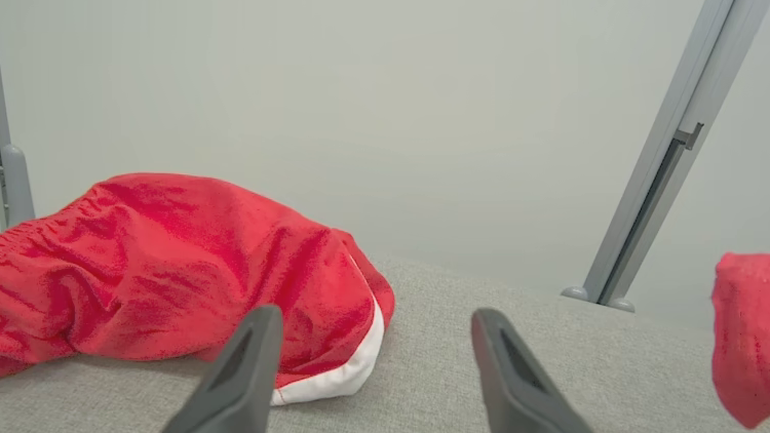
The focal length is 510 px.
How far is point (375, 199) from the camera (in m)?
0.771
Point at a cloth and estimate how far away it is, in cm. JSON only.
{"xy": [125, 278], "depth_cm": 25.6}
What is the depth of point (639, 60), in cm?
61.8
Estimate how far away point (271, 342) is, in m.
0.097
